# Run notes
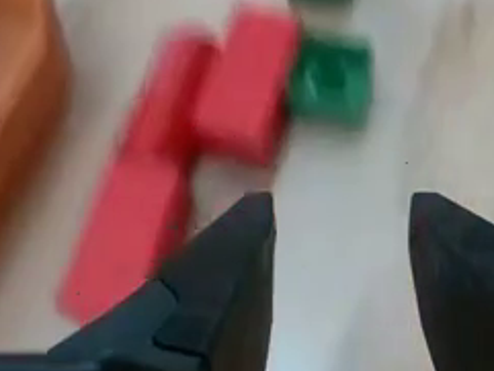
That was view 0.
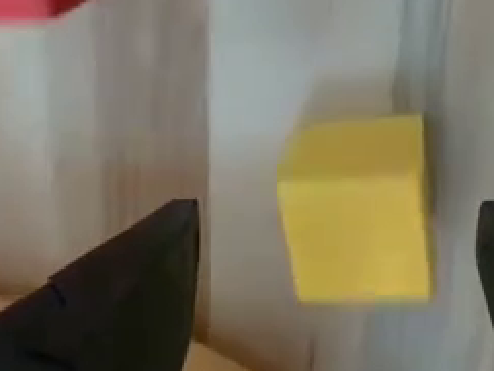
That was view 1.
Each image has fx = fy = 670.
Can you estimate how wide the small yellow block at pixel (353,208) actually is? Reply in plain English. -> The true width of the small yellow block at pixel (353,208) is 0.030 m.
